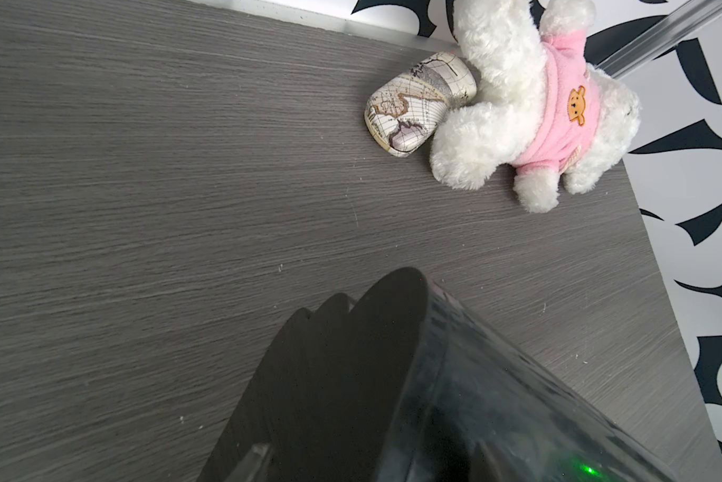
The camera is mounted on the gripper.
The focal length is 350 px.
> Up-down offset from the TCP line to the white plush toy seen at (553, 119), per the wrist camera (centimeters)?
up: 4.6
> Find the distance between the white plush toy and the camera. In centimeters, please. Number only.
38.3
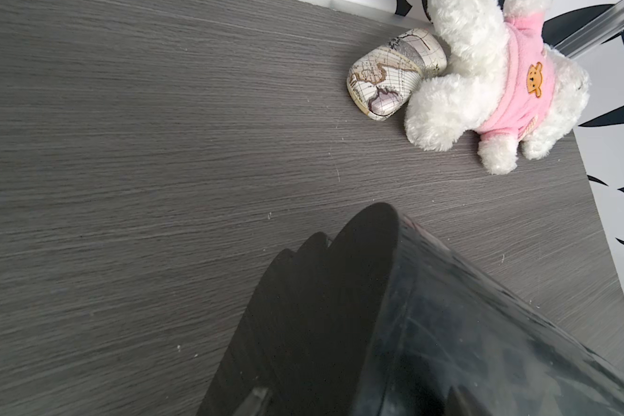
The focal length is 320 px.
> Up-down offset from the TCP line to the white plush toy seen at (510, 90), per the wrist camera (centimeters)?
up: 5.4
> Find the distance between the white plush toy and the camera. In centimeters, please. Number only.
38.5
